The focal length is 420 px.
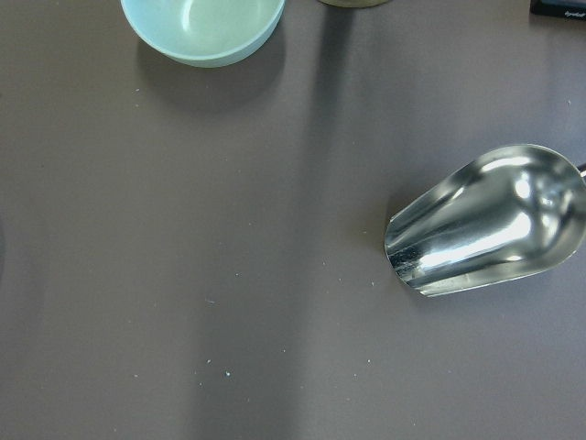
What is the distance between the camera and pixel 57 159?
0.38 meters

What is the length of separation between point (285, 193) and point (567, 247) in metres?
0.22

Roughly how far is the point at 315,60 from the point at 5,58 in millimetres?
289

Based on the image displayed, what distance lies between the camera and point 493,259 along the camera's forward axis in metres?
0.33

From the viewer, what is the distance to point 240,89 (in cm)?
37.5

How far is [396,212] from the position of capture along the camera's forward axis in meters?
0.36

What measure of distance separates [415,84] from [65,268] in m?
0.34

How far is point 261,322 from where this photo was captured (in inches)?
14.02

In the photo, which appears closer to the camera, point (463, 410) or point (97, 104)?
point (463, 410)

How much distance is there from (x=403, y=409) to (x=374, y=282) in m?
0.10

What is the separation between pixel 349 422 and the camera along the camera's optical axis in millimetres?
344

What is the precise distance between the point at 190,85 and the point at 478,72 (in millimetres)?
250

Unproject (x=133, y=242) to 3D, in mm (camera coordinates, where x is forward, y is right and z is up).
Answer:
(370, -141, -21)

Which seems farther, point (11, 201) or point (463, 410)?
point (11, 201)

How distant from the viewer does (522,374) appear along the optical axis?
33.8 centimetres

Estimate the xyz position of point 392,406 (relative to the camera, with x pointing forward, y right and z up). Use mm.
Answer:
(343, 79, -152)

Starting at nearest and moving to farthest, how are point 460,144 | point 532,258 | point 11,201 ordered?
1. point 532,258
2. point 460,144
3. point 11,201

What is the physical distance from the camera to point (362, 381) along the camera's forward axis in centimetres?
34.6

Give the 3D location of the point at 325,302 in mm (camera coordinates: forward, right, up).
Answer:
(354, 26, -70)

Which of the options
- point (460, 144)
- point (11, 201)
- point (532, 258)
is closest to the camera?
point (532, 258)

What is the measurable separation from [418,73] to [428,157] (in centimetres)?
7.4

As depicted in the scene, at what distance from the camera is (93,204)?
375mm

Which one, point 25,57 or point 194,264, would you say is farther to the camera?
point 25,57
